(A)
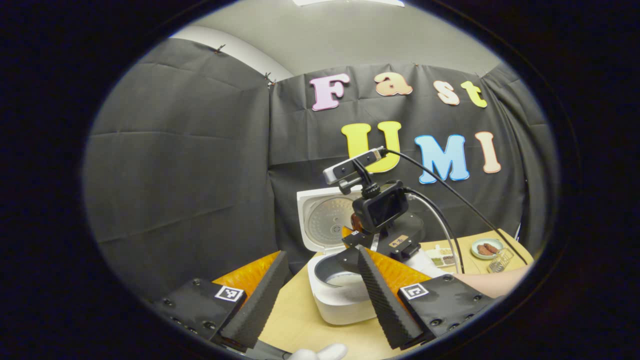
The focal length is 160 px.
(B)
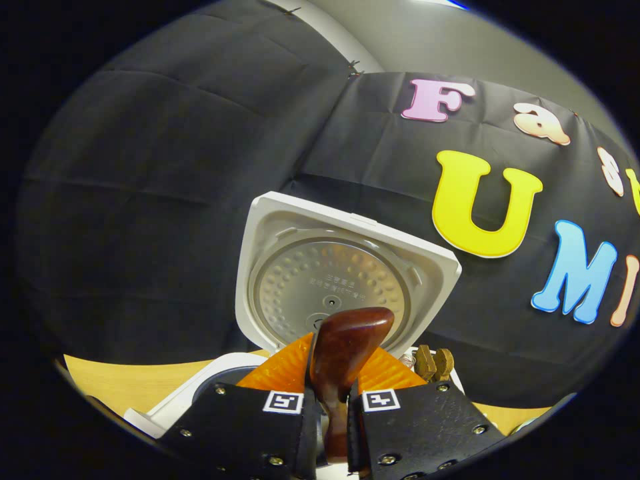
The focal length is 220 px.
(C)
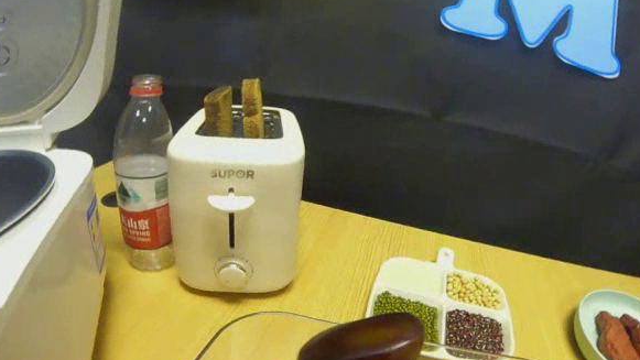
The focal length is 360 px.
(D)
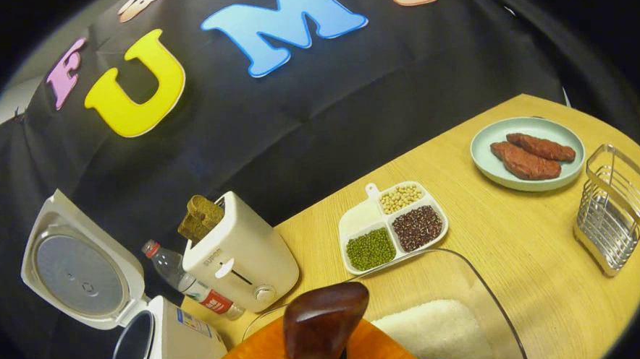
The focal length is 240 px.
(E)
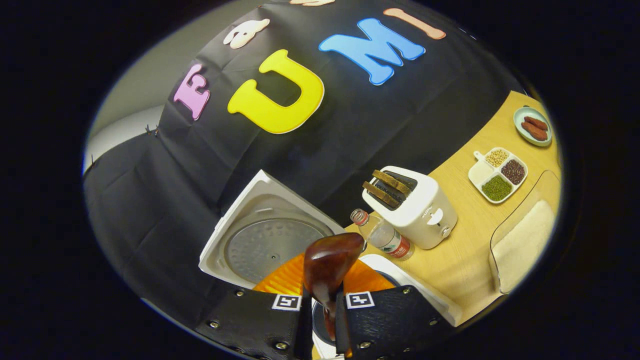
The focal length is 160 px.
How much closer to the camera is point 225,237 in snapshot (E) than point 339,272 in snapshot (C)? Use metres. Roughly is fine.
0.20 metres
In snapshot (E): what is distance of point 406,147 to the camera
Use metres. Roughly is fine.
about 0.50 metres
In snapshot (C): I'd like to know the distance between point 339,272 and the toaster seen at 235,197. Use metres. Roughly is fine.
about 0.18 metres
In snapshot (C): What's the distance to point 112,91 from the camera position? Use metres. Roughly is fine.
about 0.62 metres
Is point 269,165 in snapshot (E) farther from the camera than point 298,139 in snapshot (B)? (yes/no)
no
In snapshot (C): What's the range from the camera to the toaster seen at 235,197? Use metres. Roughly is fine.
about 0.27 metres
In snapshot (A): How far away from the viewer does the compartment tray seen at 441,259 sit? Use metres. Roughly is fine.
about 0.48 metres
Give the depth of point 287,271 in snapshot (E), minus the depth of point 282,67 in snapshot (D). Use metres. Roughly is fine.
-0.40 metres
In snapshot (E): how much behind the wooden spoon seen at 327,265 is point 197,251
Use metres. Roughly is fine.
about 0.61 metres
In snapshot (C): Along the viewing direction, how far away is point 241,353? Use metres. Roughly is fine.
about 0.25 metres
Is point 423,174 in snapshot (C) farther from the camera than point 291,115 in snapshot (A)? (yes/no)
no
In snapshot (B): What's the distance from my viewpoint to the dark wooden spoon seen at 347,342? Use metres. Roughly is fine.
about 0.07 metres
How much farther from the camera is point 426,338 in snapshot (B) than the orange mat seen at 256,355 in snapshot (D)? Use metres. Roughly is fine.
0.42 metres
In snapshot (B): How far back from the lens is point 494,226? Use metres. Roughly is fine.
about 0.44 metres
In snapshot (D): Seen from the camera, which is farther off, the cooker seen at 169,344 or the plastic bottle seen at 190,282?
the plastic bottle
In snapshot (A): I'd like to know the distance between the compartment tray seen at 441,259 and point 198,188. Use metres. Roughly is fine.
about 1.18 metres
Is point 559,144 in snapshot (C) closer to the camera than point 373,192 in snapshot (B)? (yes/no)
yes
